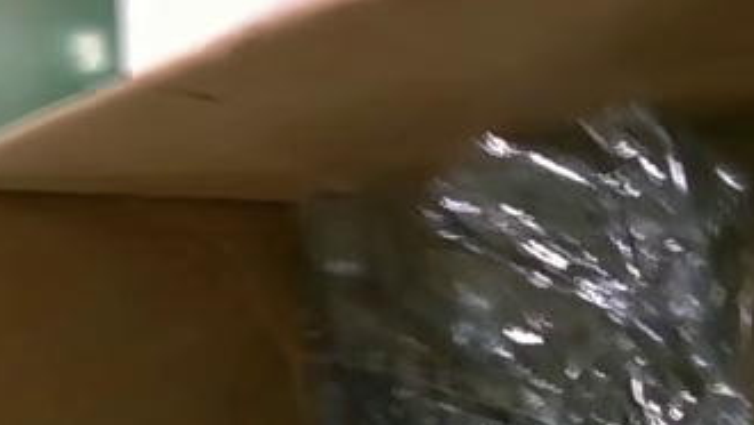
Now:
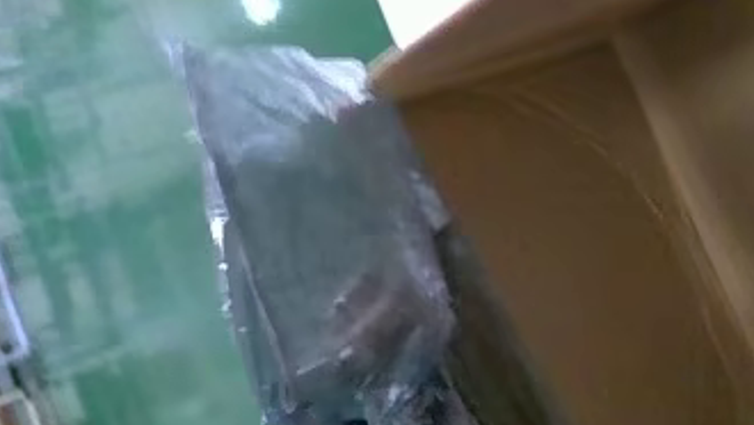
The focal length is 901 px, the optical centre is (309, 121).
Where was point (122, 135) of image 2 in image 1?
out of view
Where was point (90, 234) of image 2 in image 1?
out of view
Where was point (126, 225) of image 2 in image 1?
out of view
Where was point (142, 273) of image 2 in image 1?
out of view
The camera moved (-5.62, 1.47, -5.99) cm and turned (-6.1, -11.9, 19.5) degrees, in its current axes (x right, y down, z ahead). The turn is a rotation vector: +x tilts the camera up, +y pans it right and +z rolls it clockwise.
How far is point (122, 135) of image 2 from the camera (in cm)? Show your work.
Same point in image 1: out of view, so can't triangulate
Depth: about 365.1 cm
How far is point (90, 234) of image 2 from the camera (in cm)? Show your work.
Same point in image 1: out of view, so can't triangulate
Depth: about 434.3 cm
